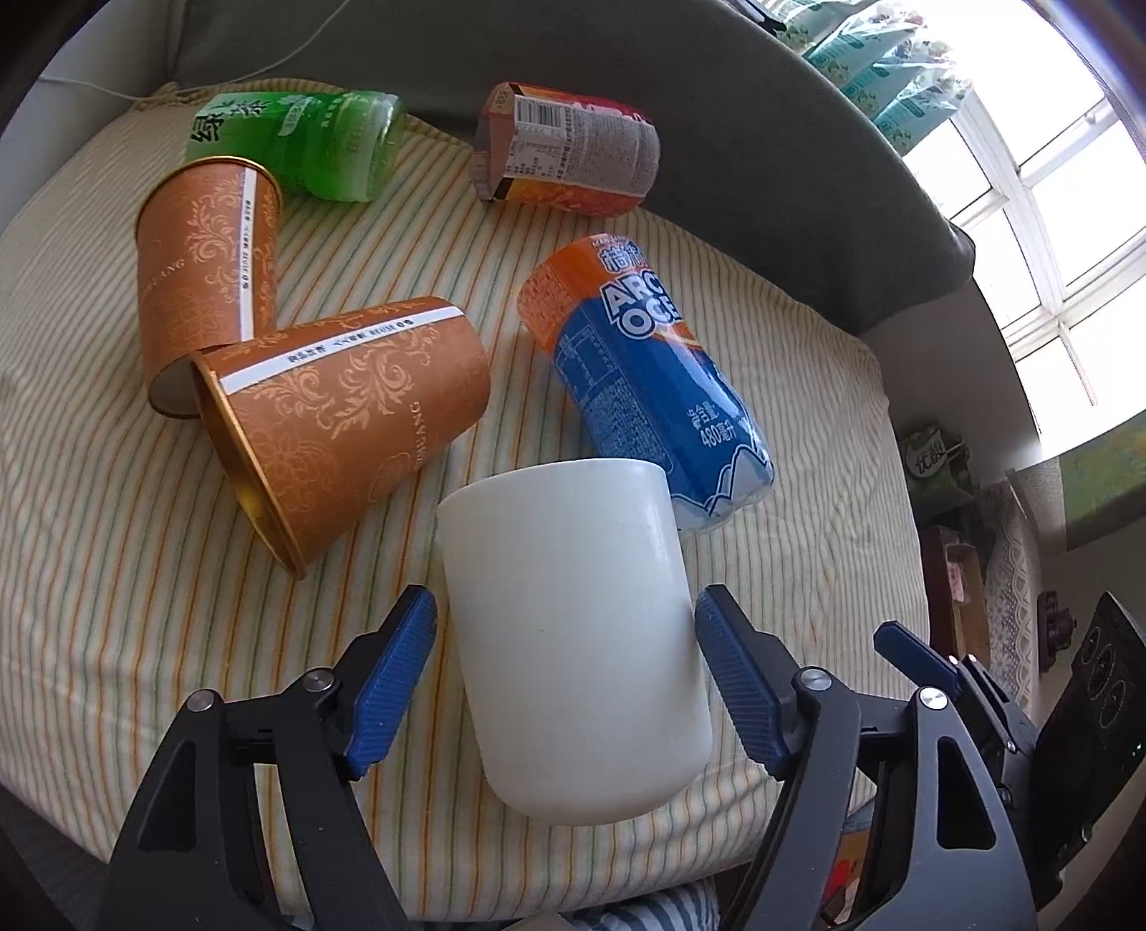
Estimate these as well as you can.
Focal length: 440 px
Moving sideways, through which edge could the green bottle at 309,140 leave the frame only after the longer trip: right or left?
Right.
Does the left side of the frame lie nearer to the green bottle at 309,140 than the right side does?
Yes.
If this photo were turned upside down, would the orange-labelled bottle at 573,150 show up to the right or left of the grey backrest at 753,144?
Right.
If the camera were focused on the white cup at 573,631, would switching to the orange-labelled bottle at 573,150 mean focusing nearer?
No.
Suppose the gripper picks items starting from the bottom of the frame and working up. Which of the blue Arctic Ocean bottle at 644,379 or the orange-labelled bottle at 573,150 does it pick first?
The blue Arctic Ocean bottle.
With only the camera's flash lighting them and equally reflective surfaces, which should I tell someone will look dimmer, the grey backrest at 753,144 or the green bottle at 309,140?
The grey backrest.
